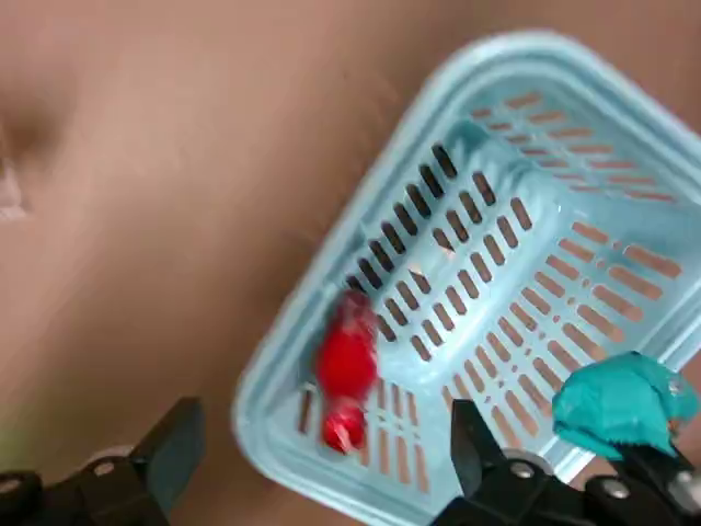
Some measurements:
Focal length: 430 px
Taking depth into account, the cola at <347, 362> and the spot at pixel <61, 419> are 38 centimetres apart.
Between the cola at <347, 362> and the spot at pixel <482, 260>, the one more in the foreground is the cola at <347, 362>.
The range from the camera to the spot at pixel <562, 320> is 36 centimetres.
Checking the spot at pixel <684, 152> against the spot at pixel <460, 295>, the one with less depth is the spot at pixel <684, 152>.
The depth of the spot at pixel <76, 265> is 43 centimetres.
